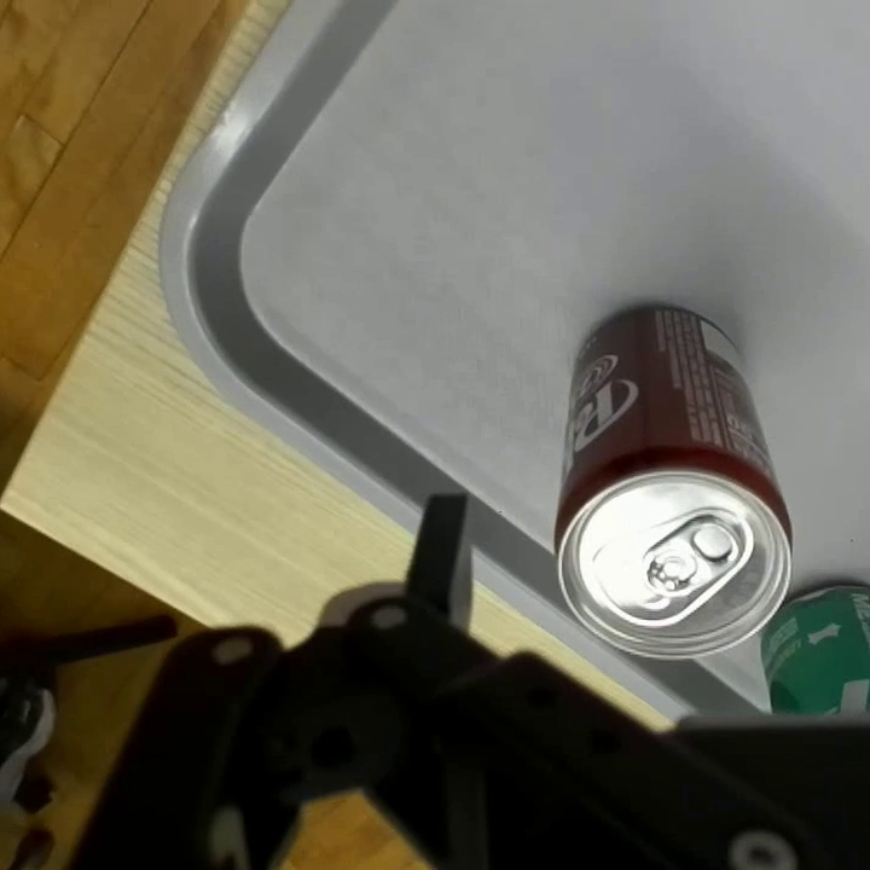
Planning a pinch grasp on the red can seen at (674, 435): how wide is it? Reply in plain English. Maybe 5.1 cm.
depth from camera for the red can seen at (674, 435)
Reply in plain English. About 20.6 cm from the camera.
